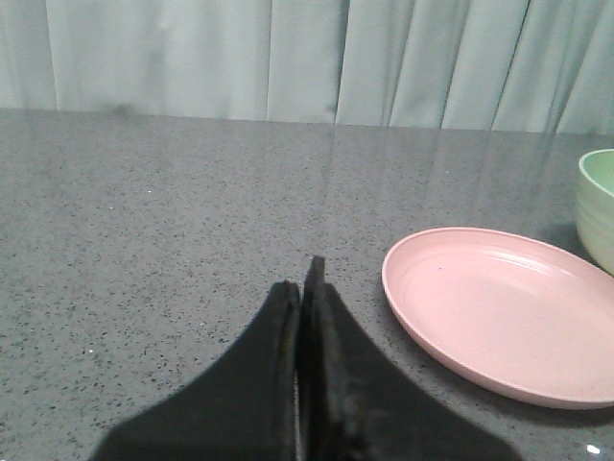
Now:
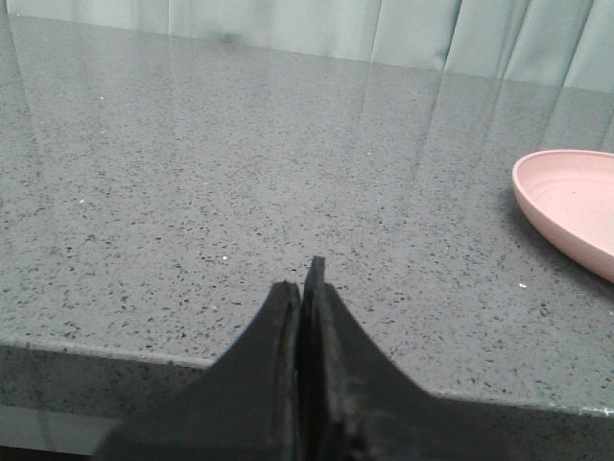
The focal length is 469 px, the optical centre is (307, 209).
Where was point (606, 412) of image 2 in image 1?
out of view
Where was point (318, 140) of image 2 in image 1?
[213, 239]
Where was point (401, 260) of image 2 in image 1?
hidden
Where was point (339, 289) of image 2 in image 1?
hidden
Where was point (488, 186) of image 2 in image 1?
[369, 272]
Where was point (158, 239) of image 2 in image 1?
[52, 407]
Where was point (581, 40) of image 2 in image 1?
[451, 88]
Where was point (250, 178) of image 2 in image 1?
[145, 303]
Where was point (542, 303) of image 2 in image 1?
hidden
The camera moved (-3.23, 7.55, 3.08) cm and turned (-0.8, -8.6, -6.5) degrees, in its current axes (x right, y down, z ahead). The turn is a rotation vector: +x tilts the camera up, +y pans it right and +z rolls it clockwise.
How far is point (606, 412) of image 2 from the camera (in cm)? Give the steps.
Same point in image 1: out of view, so can't triangulate
Depth by eye ≈ 18.5 cm
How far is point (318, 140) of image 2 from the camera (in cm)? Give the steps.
Same point in image 1: (213, 239)
Lens distortion: small
Corrected for the turn = (213, 239) rotated by (0.8, 8.6, 6.5) degrees = (282, 225)
Parallax in y = 225 - 140 = 85 px
Pixels from centre = 225 - 209 = 16 px
Depth = (focal length · move down - pixels from centre · move ahead) / parallax = (469 · 7.55 - 16 · 3.08) / 85 = (3540.95 - 49.28) / 85 = 3491.67 / 85 = 41.1 cm
